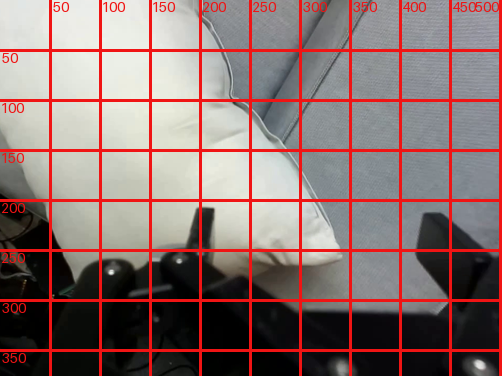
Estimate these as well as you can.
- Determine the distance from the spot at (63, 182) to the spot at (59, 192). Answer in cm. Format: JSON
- {"estimate_cm": 1.1}
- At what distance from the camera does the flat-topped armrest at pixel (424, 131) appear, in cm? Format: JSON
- {"estimate_cm": 33.7}
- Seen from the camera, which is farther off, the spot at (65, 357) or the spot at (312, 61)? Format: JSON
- {"estimate": "spot at (312, 61)"}
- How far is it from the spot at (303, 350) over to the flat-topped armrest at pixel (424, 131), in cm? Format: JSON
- {"estimate_cm": 31.0}
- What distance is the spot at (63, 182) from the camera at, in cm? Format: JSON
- {"estimate_cm": 31.6}
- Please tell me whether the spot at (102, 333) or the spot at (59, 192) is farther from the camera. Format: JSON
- {"estimate": "spot at (59, 192)"}
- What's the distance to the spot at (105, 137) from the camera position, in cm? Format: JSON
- {"estimate_cm": 29.7}
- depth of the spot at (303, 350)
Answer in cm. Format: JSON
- {"estimate_cm": 7.2}
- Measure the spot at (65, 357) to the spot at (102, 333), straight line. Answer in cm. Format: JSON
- {"estimate_cm": 0.9}
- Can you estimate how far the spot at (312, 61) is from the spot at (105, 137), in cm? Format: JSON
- {"estimate_cm": 21.1}
